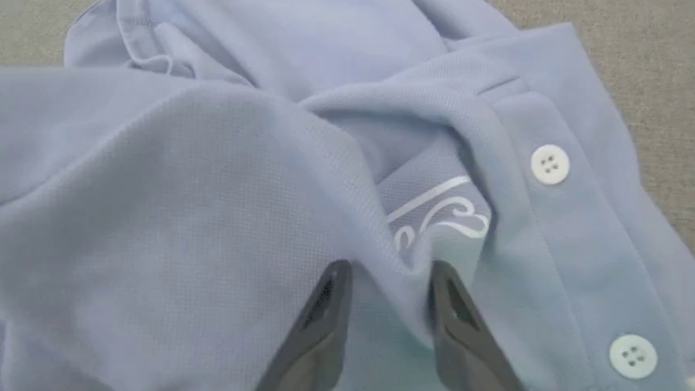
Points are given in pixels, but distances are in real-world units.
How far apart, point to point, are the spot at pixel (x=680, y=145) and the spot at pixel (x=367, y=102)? 0.140 meters.
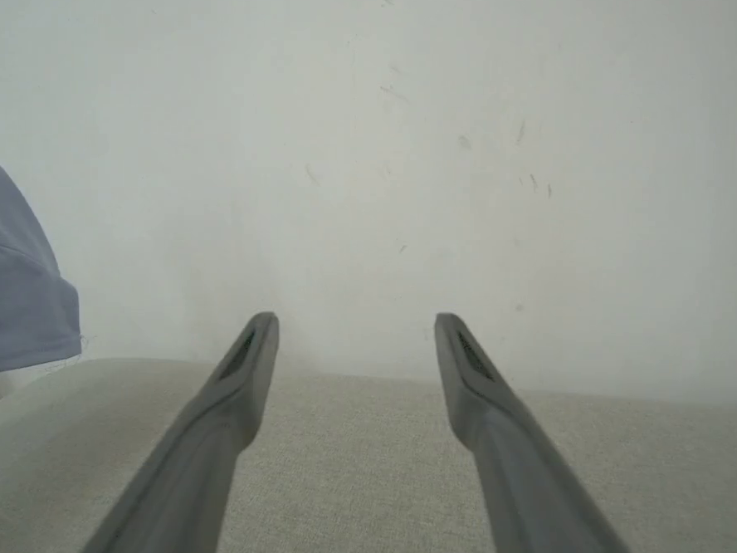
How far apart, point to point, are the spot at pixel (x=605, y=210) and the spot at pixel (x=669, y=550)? 0.338 meters.
